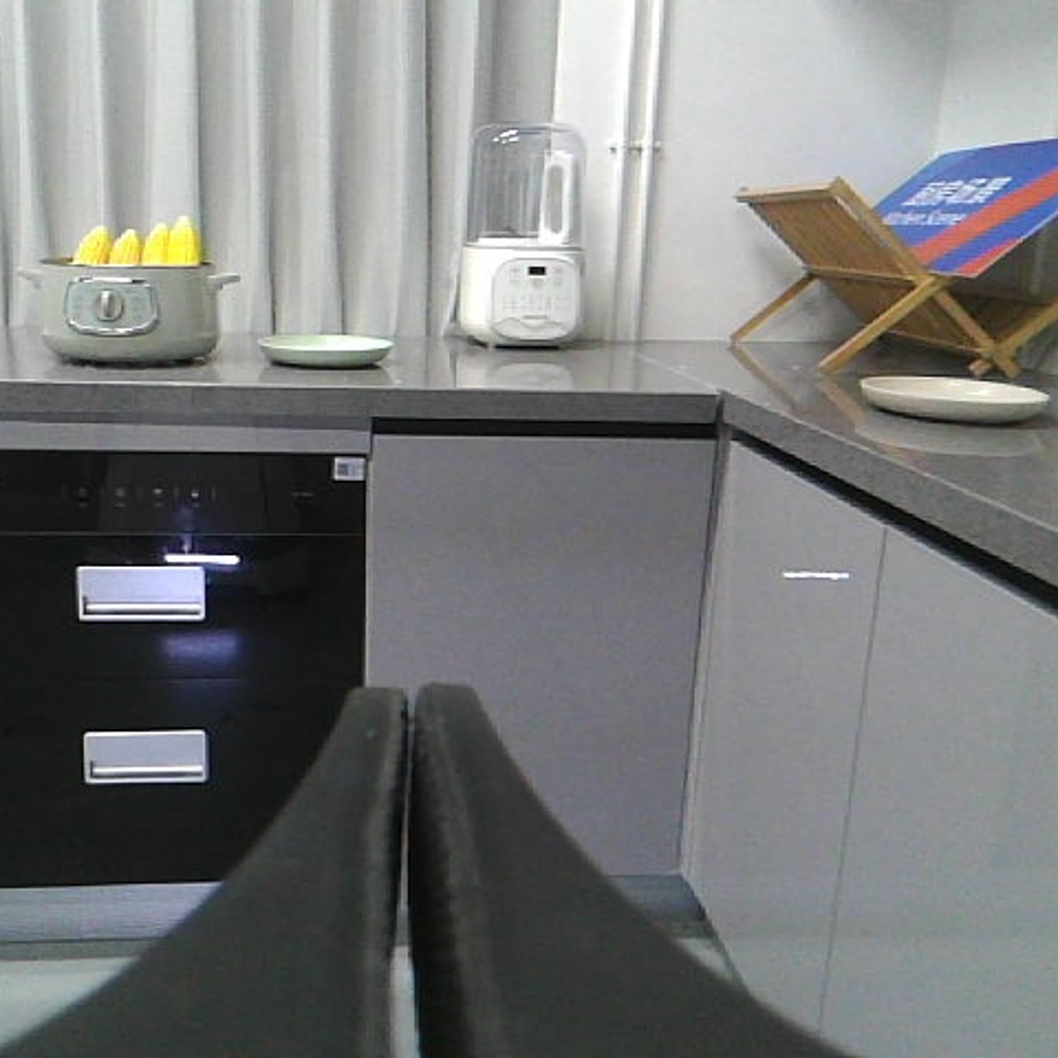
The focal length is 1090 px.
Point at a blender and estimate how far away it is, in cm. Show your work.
Location: (523, 234)
Opposite edges: (520, 124), (520, 344)
Apparent span = 344 - 124 = 220 px
Actual span ≈ 37.3 cm
Distance = focal length × actual span / apparent span = 1090 × 37.3 / 220 = 184.8 cm
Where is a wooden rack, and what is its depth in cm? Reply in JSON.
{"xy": [867, 274], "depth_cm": 173.2}
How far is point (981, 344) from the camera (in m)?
1.581
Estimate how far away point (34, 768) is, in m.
1.504
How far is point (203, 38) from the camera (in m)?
1.885
